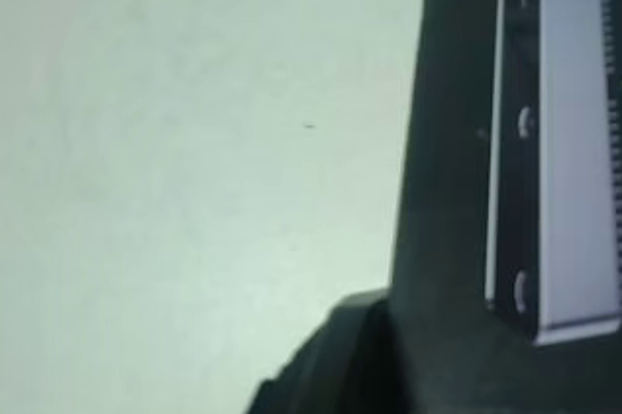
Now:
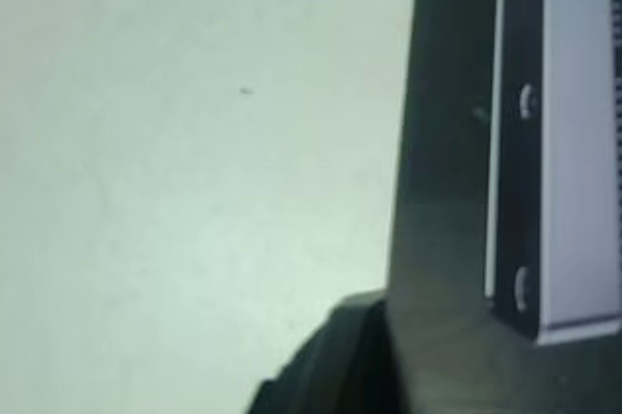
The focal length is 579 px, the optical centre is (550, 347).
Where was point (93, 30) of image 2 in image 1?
[173, 79]
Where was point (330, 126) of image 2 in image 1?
[376, 154]
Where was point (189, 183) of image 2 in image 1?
[255, 208]
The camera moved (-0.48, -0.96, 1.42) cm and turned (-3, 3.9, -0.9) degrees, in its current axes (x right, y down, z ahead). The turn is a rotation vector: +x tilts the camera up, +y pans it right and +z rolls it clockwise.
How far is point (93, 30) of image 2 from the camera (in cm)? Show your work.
In image 1: (173, 79)
Lens distortion: too large to triangulate
Depth ≈ 17.0 cm
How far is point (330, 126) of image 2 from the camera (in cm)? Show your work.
In image 1: (376, 154)
Lens distortion: small
Without the rotation = (376, 154) rotated by (3, -3.9, 0.9) degrees = (332, 112)
Disparity in y = 112 − 126 = -14 px
Pixels from centre = 112 − 347 = -235 px
Depth = (focal length × move down − pixels from centre × move ahead) / disparity = (579 × (-0.96) − (-235) × 1.42) / (-14) = (-555.84 − (-333.7)) / (-14) = -222.14 / (-14) = 15.9 cm
